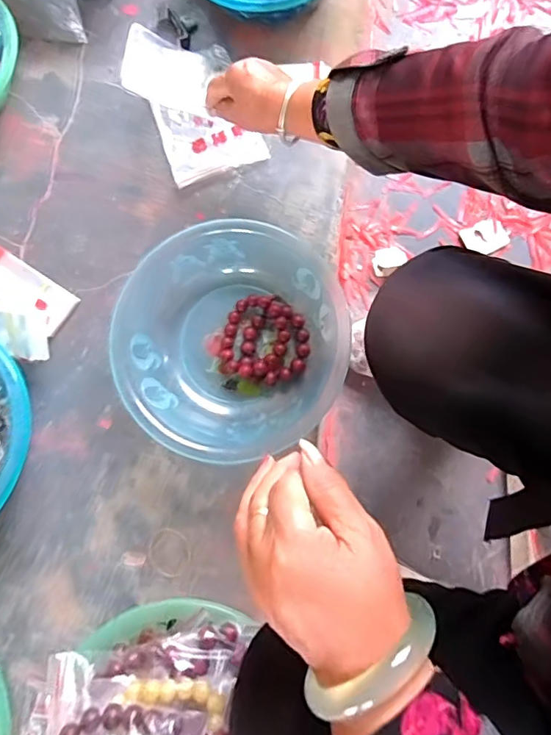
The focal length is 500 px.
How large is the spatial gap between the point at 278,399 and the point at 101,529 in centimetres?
22.3

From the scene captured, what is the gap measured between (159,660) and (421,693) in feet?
0.885

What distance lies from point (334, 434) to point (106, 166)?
478mm

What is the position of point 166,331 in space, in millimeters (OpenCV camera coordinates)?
(-121, -49, 580)

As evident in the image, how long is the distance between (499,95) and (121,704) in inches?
19.86

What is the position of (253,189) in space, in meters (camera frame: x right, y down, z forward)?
(-0.026, -0.225, 0.597)

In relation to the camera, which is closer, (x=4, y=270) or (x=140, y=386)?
(x=140, y=386)

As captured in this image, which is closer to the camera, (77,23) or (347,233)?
(77,23)

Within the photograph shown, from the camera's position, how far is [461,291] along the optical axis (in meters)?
0.319

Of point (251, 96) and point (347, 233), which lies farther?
point (347, 233)

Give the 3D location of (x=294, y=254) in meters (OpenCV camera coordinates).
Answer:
(0.023, -0.128, 0.538)

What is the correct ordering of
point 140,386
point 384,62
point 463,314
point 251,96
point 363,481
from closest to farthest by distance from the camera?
point 463,314 < point 384,62 < point 251,96 < point 140,386 < point 363,481

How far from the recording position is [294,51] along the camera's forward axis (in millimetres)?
611

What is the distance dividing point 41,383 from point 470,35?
0.872 metres

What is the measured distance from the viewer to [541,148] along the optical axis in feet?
0.864

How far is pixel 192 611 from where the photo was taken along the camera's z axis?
1.643 feet

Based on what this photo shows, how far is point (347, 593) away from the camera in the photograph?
270 mm

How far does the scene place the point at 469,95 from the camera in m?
0.298

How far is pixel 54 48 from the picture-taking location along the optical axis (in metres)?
0.624

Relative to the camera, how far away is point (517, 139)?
0.274 metres

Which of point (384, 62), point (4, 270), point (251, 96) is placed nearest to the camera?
point (384, 62)

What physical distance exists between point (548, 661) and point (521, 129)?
0.309 m

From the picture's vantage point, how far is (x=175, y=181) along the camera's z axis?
0.599 m
